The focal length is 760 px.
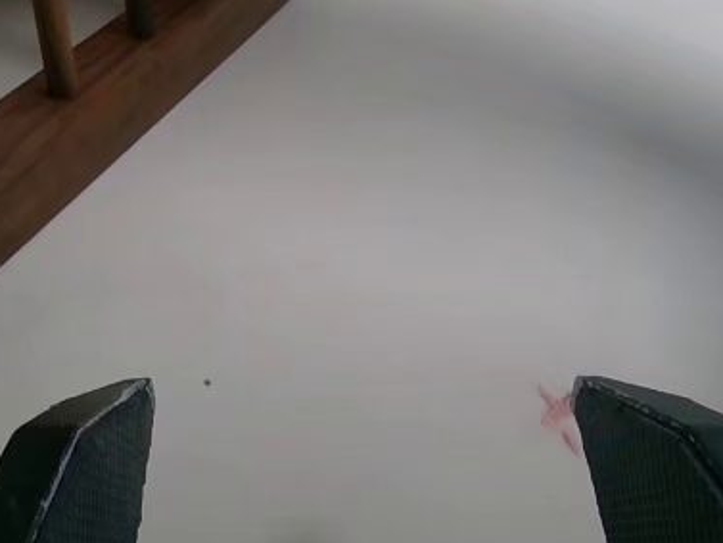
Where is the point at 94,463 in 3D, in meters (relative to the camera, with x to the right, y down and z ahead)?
(-0.028, 0.020, 0.077)

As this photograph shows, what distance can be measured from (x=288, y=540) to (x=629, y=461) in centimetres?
6.5

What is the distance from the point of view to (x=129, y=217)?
0.191 meters

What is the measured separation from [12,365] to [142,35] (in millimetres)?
111

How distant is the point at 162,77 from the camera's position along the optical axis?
8.69 inches

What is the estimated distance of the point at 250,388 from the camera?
0.154 m

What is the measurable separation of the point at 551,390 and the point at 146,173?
11.9 cm

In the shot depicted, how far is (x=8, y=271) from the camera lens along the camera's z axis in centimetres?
17.2

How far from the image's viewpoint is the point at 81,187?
7.71 inches

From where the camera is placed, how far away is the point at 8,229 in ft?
0.567

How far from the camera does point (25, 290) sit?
16.8 centimetres

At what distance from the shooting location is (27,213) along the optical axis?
17.8 cm

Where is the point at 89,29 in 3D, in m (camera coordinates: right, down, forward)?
(-0.092, -0.081, 0.255)

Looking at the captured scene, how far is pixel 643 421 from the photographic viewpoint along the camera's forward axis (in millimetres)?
84

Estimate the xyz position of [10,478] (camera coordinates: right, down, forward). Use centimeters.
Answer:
(-3.3, 1.9, 6.7)
